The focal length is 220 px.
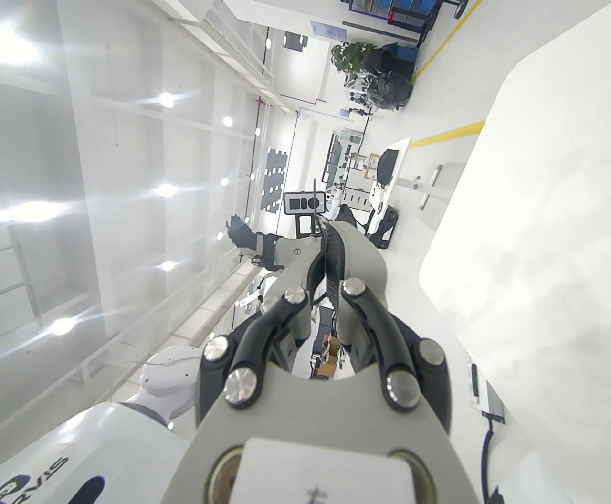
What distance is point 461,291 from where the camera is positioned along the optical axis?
0.467 m

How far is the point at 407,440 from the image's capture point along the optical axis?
0.049 metres

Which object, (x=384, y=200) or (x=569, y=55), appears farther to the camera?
(x=384, y=200)

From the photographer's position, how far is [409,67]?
13.427 ft

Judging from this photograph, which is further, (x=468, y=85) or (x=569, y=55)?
(x=468, y=85)

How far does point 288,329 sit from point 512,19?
2683mm

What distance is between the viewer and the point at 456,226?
0.547 meters

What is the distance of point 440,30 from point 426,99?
1.100 meters

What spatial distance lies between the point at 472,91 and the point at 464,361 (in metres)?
2.167

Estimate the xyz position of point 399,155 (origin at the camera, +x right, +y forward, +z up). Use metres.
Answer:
(0.556, 1.556, 0.584)

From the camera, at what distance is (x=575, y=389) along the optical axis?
24.4 cm

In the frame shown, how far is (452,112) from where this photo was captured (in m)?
2.172

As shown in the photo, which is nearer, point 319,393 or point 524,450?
point 319,393

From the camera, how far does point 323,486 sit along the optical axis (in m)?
0.042

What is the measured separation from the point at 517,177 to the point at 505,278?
0.192 meters

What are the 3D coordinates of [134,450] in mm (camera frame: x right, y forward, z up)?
(-274, 306, -311)

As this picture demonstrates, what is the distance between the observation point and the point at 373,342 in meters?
0.072

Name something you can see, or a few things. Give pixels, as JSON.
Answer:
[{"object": "zip tie", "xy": [315, 191]}]
